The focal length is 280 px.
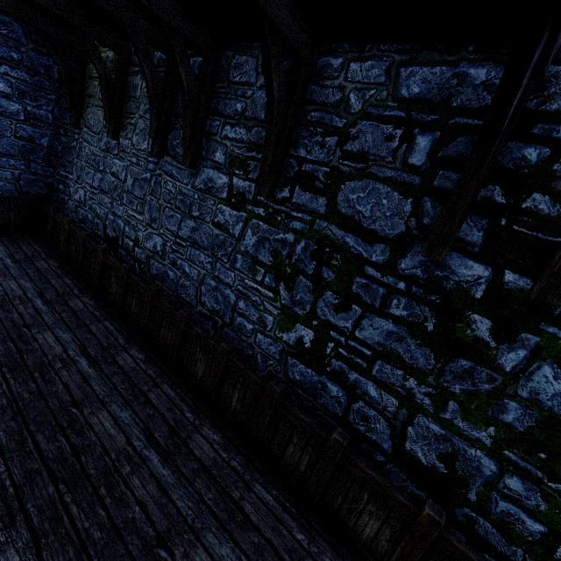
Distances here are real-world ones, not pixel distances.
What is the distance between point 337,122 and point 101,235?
6.02 m

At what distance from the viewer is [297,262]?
12.0ft

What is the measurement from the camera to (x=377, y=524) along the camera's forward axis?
2947 mm

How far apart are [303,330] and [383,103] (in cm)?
272

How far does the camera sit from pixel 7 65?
636cm

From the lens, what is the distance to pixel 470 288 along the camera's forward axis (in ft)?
8.61

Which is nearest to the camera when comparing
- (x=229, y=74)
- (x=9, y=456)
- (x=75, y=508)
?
(x=75, y=508)

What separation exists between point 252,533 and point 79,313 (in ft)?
15.5

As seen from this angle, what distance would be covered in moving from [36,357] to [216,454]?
2.99m

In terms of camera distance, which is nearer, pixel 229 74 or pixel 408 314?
pixel 408 314

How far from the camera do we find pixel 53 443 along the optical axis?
3.10 metres

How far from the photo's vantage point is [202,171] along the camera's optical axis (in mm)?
4570

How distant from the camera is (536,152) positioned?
2.32 m

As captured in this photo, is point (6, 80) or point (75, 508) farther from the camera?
point (6, 80)

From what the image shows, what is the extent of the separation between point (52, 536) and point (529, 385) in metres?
4.32

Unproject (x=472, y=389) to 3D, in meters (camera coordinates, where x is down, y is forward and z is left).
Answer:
(1.03, 2.66, -1.82)

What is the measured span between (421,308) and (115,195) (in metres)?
6.45

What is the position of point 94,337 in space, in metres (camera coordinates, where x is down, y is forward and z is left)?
(0.99, 4.86, 3.22)

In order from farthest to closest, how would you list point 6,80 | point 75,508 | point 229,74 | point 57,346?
point 6,80
point 57,346
point 229,74
point 75,508

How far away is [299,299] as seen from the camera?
3.68 meters

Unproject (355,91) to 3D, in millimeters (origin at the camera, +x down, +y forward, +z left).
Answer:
(-2101, 3119, -833)

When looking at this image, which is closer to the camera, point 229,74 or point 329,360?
point 329,360

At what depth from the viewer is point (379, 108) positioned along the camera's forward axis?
299cm
